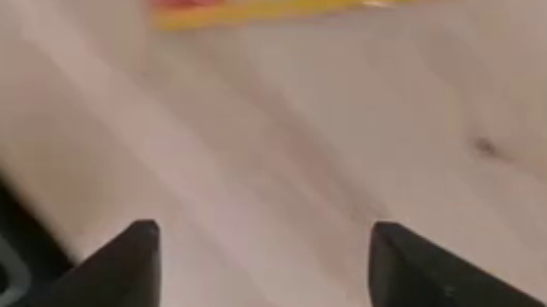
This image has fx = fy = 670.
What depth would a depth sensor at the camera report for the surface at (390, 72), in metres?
0.166 m
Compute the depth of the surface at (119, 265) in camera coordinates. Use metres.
0.084 m
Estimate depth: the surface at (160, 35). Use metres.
0.181 m
